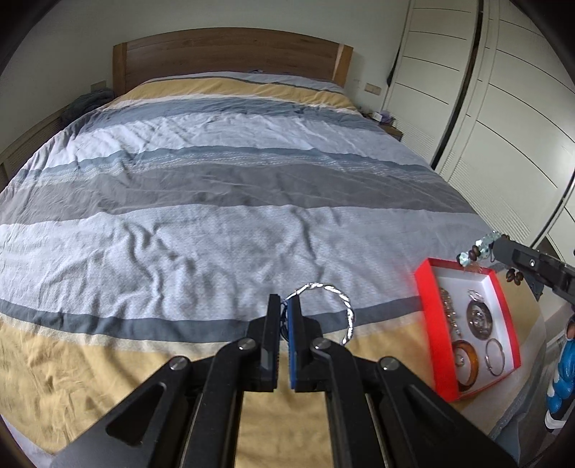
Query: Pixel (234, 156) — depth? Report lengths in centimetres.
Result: 45.5 centimetres
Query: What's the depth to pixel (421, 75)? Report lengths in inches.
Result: 44.0 inches
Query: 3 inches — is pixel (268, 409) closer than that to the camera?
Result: no
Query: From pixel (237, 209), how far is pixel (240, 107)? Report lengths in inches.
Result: 27.3 inches
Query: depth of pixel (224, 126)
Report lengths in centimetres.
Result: 60.7 centimetres
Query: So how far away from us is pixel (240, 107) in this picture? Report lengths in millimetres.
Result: 780 millimetres
